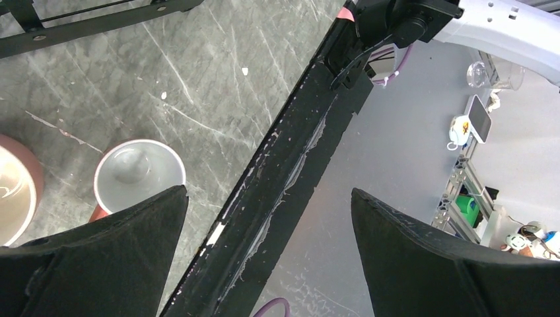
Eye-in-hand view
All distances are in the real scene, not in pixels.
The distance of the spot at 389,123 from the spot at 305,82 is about 21.4 cm.
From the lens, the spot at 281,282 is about 43.4 cm away.
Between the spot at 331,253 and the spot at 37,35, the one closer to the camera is the spot at 37,35.
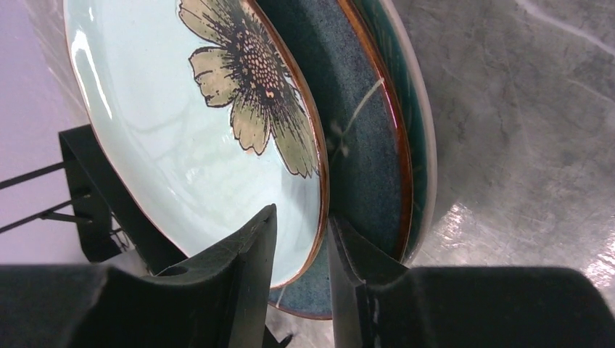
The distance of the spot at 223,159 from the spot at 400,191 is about 10.9 cm.
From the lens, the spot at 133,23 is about 16.3 cm away.
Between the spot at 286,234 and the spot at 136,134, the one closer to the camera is the spot at 286,234.
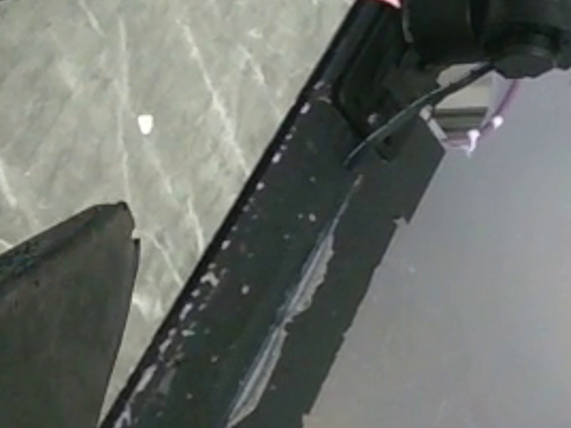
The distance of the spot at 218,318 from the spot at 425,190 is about 19.3 cm.
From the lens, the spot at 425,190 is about 64.1 cm away.
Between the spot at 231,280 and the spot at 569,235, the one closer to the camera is the spot at 231,280.
